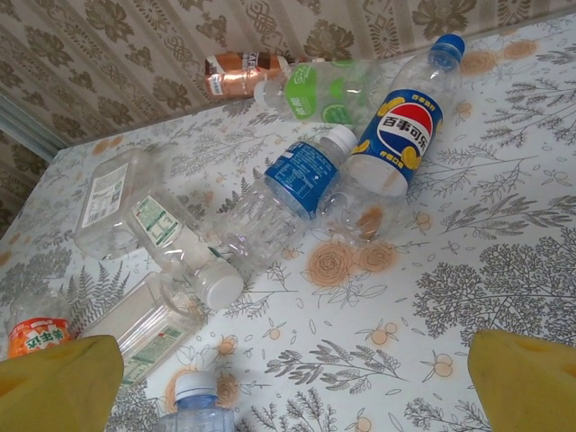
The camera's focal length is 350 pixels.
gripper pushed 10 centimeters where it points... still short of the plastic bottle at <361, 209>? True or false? True.
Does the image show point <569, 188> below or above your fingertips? Point <569, 188> appears above the fingertips in the image.
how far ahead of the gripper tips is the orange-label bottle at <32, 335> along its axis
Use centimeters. Looks like 20 centimeters.
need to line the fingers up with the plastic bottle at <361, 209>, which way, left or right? Pretty sure it's right.
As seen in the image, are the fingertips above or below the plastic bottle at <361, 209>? The fingertips appear below the plastic bottle at <361, 209> in the image.
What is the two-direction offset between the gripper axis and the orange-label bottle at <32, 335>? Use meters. The gripper should go 0.26 meters to the left and 0.19 meters down.
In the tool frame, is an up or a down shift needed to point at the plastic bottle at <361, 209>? To aim directly at the plastic bottle at <361, 209>, the end effector must shift, in its own frame, down.
